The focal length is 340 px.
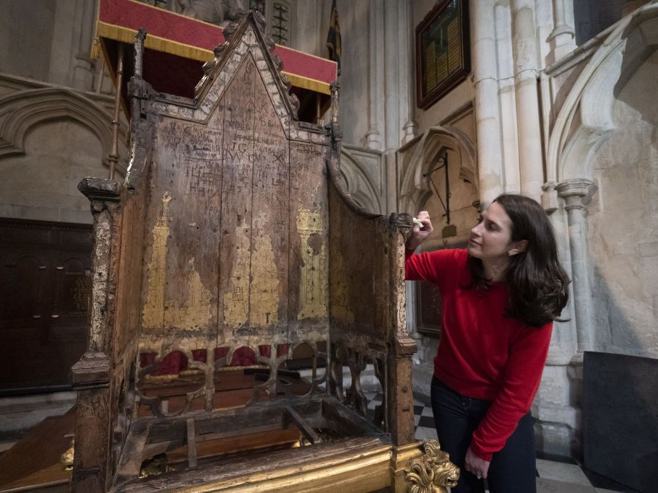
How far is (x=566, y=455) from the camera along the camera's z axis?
7.52 ft

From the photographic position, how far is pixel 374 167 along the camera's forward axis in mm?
4631

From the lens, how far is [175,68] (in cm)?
244

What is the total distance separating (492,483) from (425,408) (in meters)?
2.43

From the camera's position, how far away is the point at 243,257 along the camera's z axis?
1618 mm

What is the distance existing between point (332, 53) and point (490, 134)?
2806 mm

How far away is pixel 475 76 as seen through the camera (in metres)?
3.13

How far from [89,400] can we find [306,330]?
95cm

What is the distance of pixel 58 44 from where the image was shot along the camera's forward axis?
4.20 metres

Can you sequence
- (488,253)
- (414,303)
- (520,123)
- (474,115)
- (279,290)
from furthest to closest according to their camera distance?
(414,303) → (474,115) → (520,123) → (279,290) → (488,253)

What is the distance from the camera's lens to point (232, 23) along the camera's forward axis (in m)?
1.71

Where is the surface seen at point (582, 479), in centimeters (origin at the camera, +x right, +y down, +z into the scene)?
(153, 140, 201)

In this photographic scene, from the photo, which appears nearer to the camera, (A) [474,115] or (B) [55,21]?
(A) [474,115]

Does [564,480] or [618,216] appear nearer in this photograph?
[564,480]

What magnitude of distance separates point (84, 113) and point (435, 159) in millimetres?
3693

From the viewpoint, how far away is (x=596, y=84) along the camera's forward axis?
2.42 m

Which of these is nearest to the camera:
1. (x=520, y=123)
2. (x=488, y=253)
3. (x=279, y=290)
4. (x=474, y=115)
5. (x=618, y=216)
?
(x=488, y=253)

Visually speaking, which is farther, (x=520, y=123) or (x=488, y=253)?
(x=520, y=123)

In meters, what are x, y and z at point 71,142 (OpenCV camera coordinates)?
(-2.56, -1.03, 3.43)

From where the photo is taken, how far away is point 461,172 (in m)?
3.54

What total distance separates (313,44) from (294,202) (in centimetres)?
522

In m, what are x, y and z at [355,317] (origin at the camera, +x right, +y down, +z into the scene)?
(0.12, 0.31, 1.49)

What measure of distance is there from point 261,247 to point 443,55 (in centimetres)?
365
